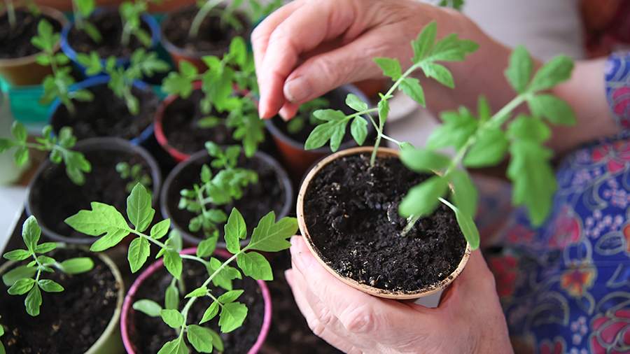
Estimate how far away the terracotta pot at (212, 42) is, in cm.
65.7
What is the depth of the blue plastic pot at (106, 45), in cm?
67.4
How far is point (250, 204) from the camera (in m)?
0.549
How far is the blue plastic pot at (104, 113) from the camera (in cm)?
63.9
